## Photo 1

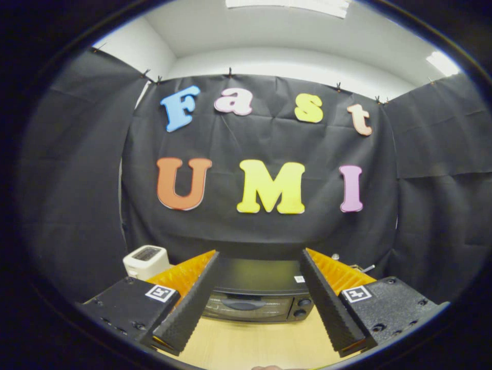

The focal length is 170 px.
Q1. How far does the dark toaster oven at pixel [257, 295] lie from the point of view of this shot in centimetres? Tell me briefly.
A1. The depth is 32.0 cm.

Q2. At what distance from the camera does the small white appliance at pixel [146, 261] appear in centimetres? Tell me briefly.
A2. 47.4 cm from the camera.

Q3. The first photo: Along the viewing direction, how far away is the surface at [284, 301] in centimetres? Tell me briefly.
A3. That's 31.1 cm.

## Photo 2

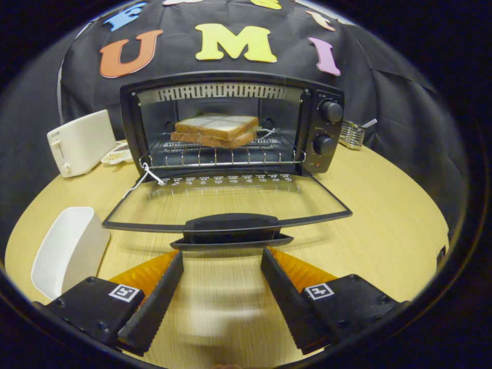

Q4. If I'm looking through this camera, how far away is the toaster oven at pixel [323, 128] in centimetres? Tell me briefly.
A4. The toaster oven at pixel [323, 128] sits about 21.4 cm away.

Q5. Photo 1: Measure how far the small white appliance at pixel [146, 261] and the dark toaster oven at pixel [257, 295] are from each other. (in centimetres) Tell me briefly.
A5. Best guess: 42.0 cm.

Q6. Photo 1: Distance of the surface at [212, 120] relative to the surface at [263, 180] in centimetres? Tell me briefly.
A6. roughly 50.6 cm

